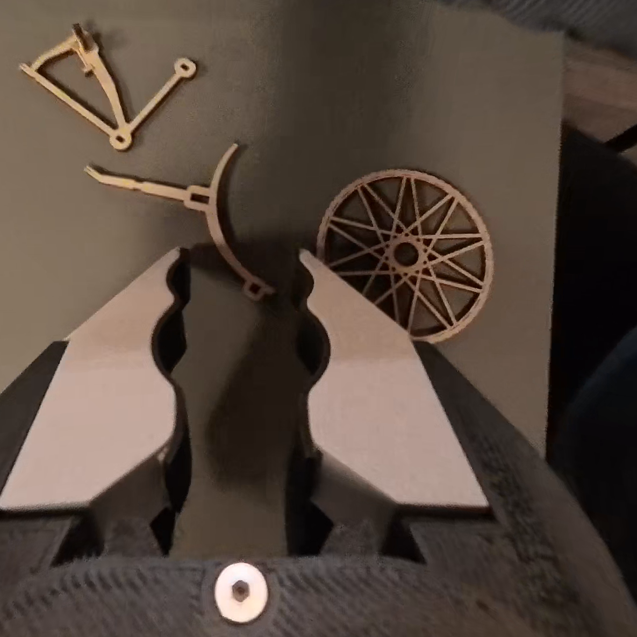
hey which is further back, pixel (173, 109) or pixel (426, 123)
Format: JSON
=> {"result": "pixel (426, 123)"}
camera distance: pixel (588, 502) less than pixel (57, 402)? Format: JSON
=> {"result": false}
Which has the larger distance to the camera, pixel (527, 107) or pixel (181, 64)? Format: JSON
=> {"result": "pixel (527, 107)"}
What depth would a depth sensor at the camera report for pixel (422, 276) (centimeters)? Format: JSON
=> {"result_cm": 16.5}
If you stretched a string from pixel (422, 276) straight to pixel (527, 107), how long would it be (centimeters)? Format: JSON
=> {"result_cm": 8.8}
What's the spatial distance between pixel (588, 502) and pixel (181, 64) (centimeters)? Format: JSON
=> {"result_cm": 28.2}
Could you tell me how far apart pixel (173, 109) and pixel (57, 402) really are (centimeters)? Format: JSON
=> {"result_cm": 12.4}
